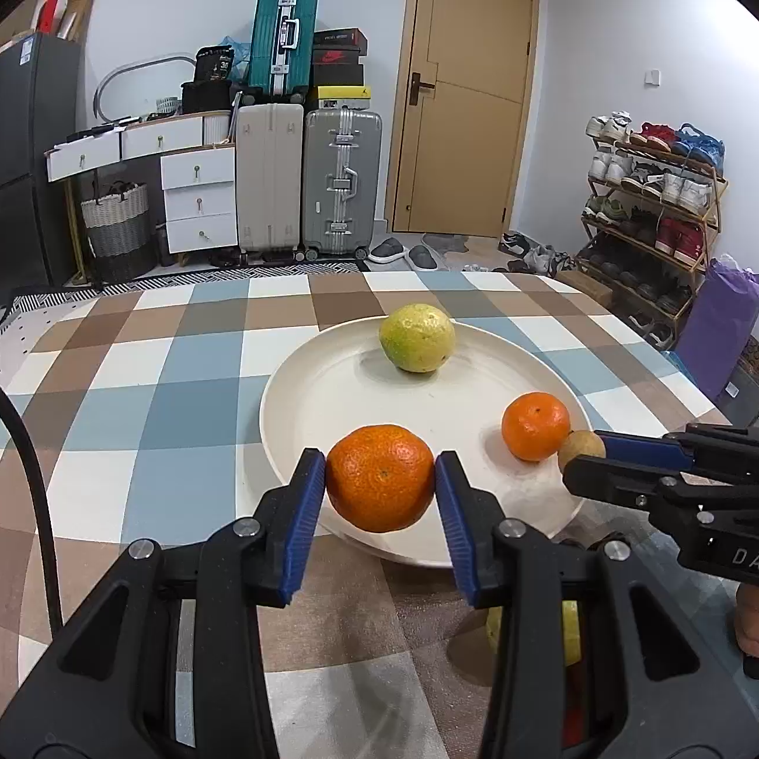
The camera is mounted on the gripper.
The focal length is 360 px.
Would you say the small orange or the plate is farther from the camera?
The plate.
open gripper how much for the yellow-green fruit in cm? Round it. Don't use digits.
Six centimetres.
If you measured straight from the small orange at (x=536, y=425) to the checked cloth at (x=115, y=421) with a ruler, what would you get in cm? Round it. Don't use digits.
Thirty centimetres.
